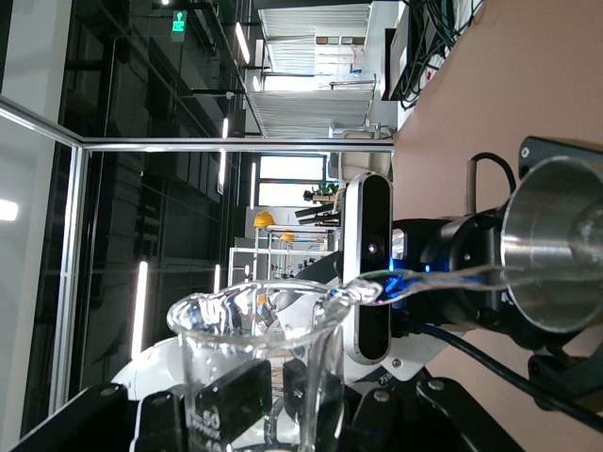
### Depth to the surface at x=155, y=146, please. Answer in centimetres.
130.4 cm

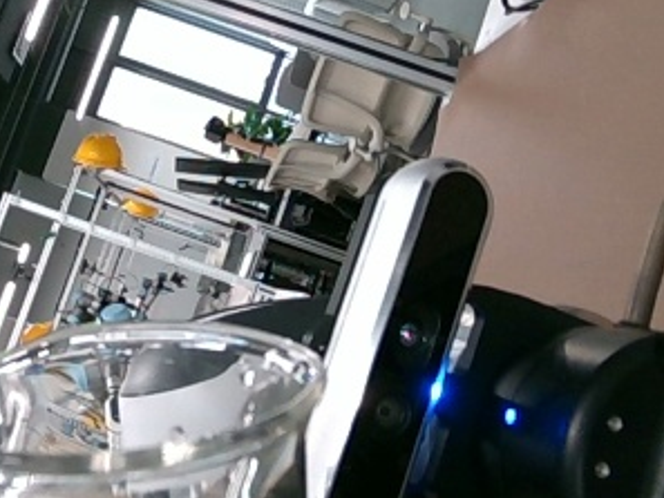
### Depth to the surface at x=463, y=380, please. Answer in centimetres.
21.6 cm

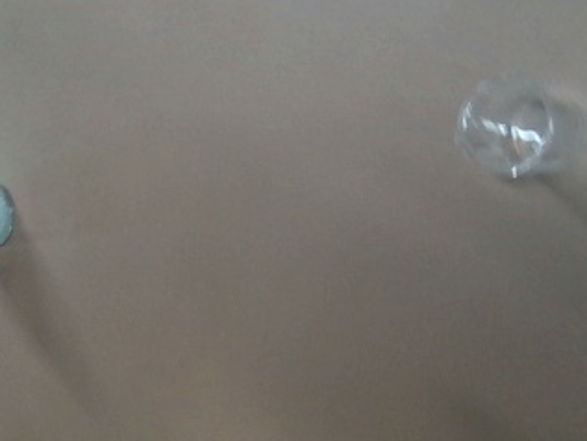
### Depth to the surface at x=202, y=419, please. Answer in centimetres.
59.6 cm

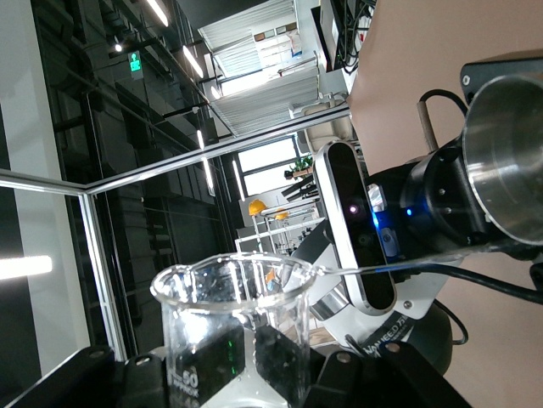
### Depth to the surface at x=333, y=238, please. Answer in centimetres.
20.3 cm

